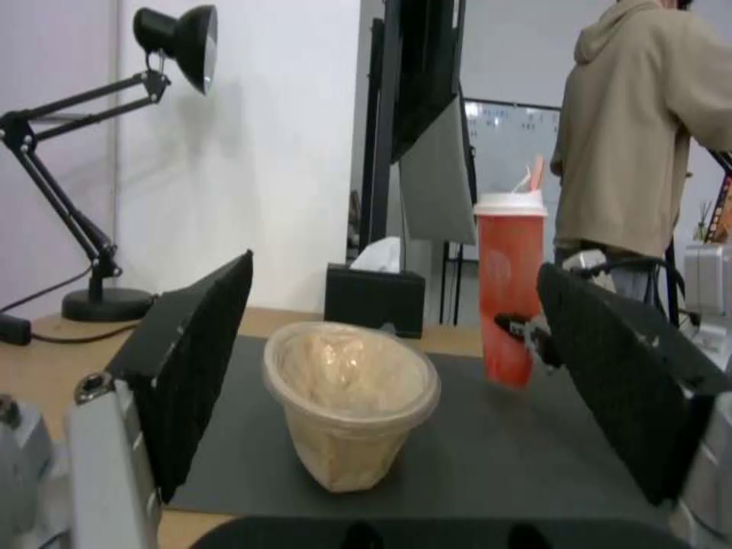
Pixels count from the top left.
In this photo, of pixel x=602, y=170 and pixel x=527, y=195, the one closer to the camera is pixel x=527, y=195.
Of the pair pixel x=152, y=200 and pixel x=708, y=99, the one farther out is pixel x=708, y=99.
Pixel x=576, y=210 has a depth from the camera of 131.6 centimetres.
